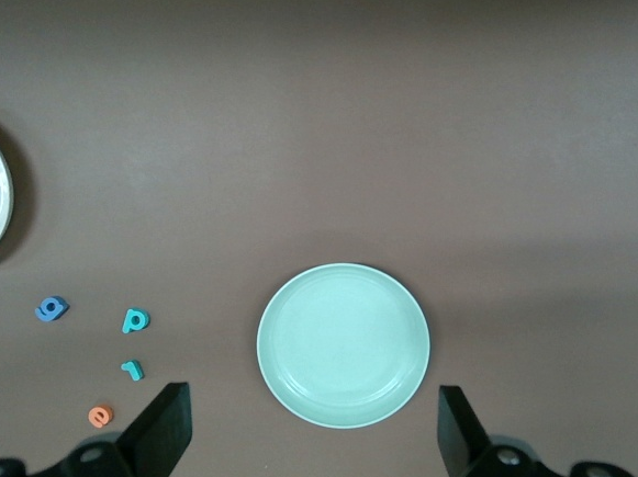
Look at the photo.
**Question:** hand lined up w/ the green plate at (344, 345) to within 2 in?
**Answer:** No

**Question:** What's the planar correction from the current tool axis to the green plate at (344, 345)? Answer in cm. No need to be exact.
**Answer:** Right by 1 cm / down by 11 cm

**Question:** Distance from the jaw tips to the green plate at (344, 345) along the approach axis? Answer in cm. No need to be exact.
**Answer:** 34 cm

